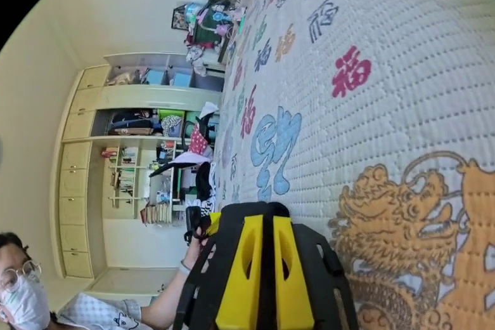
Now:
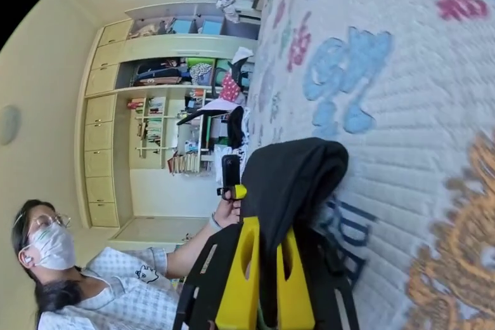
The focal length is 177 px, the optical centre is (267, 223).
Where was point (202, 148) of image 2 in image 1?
[173, 199]
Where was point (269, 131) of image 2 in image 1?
[230, 187]
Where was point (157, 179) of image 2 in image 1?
[130, 230]
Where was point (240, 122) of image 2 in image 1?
[207, 176]
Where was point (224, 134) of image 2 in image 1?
[194, 184]
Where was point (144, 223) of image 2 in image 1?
[118, 275]
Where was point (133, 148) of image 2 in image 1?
[106, 198]
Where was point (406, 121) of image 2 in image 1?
[306, 184]
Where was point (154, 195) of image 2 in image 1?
[127, 246]
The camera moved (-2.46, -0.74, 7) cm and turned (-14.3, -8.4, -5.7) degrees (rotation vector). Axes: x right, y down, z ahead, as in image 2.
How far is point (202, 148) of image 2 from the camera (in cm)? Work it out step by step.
Match in image 1: (173, 199)
Lens distortion: too large to triangulate
Estimated depth ≈ 239.6 cm
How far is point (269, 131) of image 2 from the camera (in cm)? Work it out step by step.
Match in image 1: (230, 187)
Lens distortion: too large to triangulate
Estimated depth ≈ 42.4 cm
